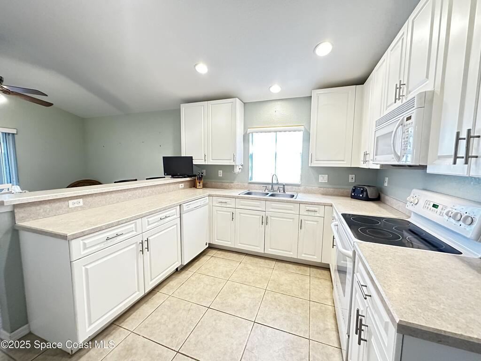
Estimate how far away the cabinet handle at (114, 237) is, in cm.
158.0
